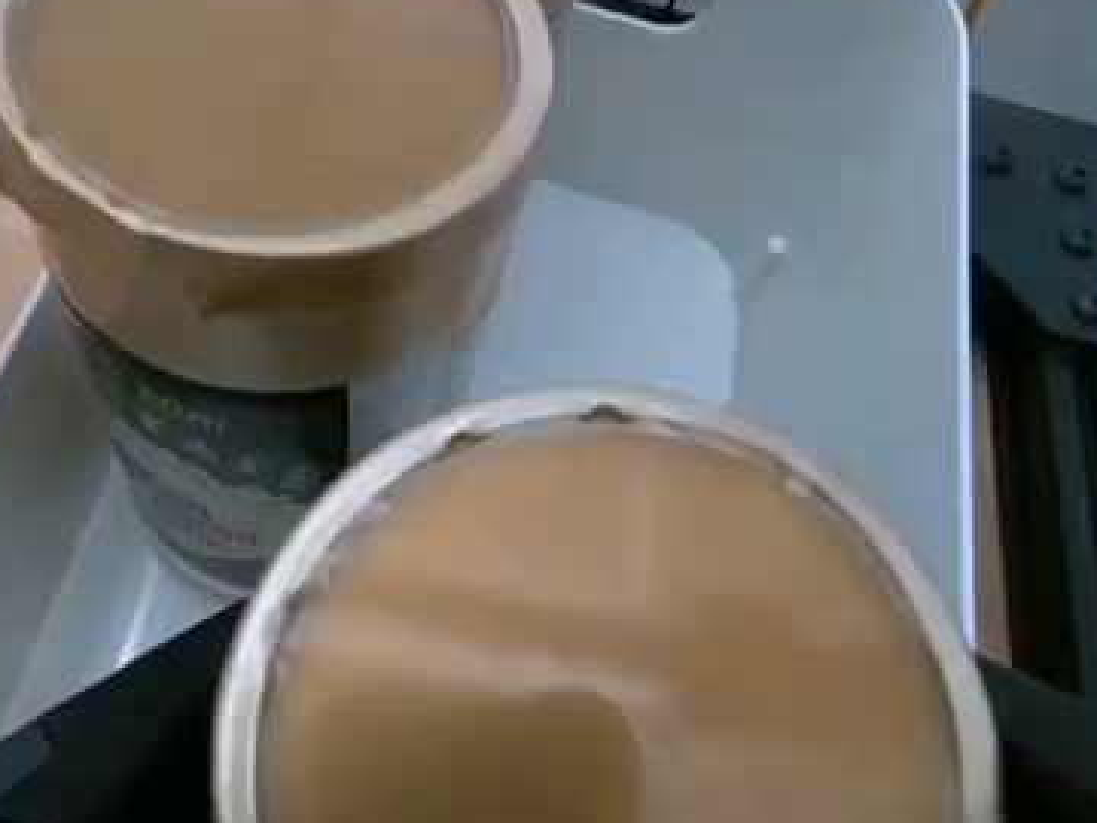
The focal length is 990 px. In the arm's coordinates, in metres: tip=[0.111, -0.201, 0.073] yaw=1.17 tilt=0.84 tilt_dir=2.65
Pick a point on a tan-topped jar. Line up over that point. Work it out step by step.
Tan-topped jar: pixel (601, 711)
Where the gripper would land: (551, 634)
Gap right in the picture ≈ -0.003 m
Gap up in the picture ≈ -0.016 m
Picture right, in the arm's axes = (cos(yaw), sin(yaw)) = (cos(1.17), sin(1.17)) = (0.390, 0.921)
Picture up, in the arm's axes = (-sin(yaw), cos(yaw)) = (-0.921, 0.390)
Move = gap right × picture right + gap up × picture up = -0.003 × (0.390, 0.921) + (-0.016) × (-0.921, 0.390) = (0.014, -0.009) m
Target = tip + move = (0.111, -0.201) + (0.014, -0.009) = (0.125, -0.210) m
Length of the move = √(0.014² + (-0.009)²) = 0.017 m
Lined up before the move (within 0.02 m)? 0.017 < 0.02, so yes
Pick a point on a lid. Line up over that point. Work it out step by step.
Lid: pixel (394, 614)
Where the gripper would land: (551, 634)
Gap right in the picture ≈ -0.018 m
Gap up in the picture ≈ -0.008 m (measured in the arm's xy plane; from this camera angle, the point appears above the landing spot)
Picture right, in the arm's axes = (cos(yaw), sin(yaw)) = (cos(1.17), sin(1.17)) = (0.390, 0.921)
Picture up, in the arm's axes = (-sin(yaw), cos(yaw)) = (-0.921, 0.390)
Move = gap right × picture right + gap up × picture up = -0.018 × (0.390, 0.921) + (-0.008) × (-0.921, 0.390) = (0.000, -0.020) m
Target = tip + move = (0.111, -0.201) + (0.000, -0.020) = (0.111, -0.221) m
Length of the move = √(0.000² + (-0.020)²) = 0.02000 m
Lined up before the move (within 0.02 m)? 0.02000 ≥ 0.02, so no
